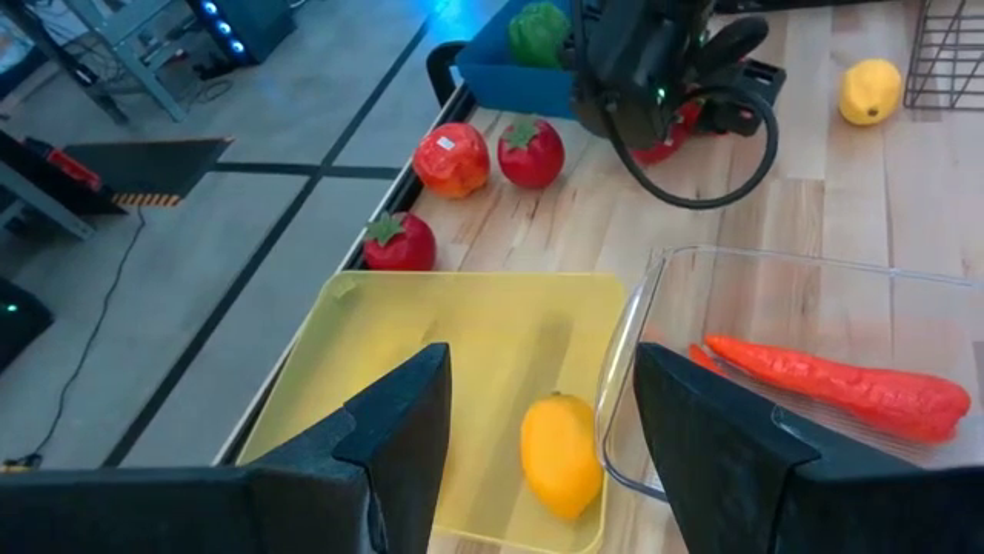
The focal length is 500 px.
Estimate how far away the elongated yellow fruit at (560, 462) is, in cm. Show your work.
Real size ≈ 7.7 cm
Edge pixels: (549, 395), (570, 519)
Size in pixels = √((570 - 549)² + (519 - 395)²) = 126 px
Distance from the camera = focal length × real size / size in pixels = 500 × 7.7 / 126 = 30.6 cm
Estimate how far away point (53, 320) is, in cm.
208.0
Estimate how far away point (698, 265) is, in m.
0.419
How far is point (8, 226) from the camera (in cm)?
261.6
